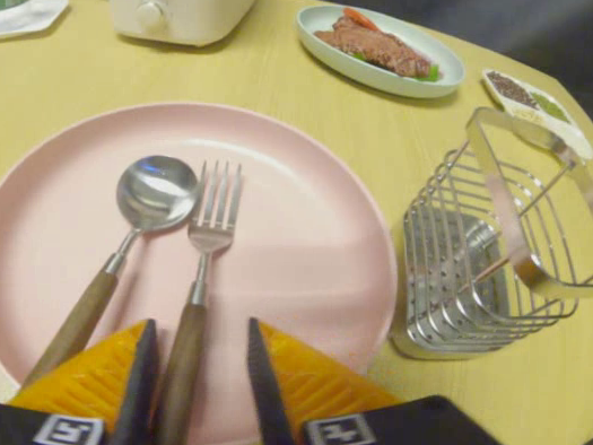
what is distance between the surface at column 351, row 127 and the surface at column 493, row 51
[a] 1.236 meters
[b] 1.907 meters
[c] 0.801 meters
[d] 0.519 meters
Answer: d
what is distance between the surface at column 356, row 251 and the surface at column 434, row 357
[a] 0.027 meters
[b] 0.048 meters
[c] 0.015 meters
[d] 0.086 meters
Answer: d
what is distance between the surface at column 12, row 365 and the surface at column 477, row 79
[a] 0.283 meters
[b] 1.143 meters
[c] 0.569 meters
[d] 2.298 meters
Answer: c
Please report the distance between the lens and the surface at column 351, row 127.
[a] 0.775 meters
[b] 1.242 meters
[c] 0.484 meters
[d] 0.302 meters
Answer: d
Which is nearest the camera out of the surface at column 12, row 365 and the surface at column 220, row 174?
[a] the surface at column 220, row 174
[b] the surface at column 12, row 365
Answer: b
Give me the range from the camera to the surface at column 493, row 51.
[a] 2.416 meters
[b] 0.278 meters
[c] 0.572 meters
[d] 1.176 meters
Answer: c
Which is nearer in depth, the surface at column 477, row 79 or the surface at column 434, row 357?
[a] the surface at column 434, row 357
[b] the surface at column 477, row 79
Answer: a
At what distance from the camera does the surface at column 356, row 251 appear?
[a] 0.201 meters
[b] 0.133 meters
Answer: a
